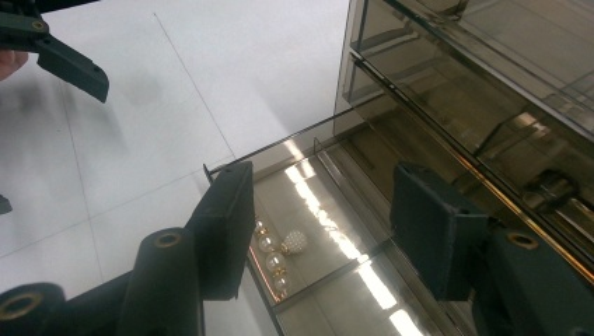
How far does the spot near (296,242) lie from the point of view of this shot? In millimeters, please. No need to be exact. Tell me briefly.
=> Roughly 164 mm from the viewpoint.
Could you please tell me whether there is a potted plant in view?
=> No, there is no potted plant in view.
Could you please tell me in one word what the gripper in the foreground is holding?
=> Nothing
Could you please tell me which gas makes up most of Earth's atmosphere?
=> Nitrogen makes up most of Earth's atmosphere.
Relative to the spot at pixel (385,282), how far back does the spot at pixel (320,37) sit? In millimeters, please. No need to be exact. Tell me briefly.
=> by 112 mm
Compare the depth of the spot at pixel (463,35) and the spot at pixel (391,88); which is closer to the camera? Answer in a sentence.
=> The spot at pixel (463,35) is closest.
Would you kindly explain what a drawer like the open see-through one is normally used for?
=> It is normally used for storing and organising small items.
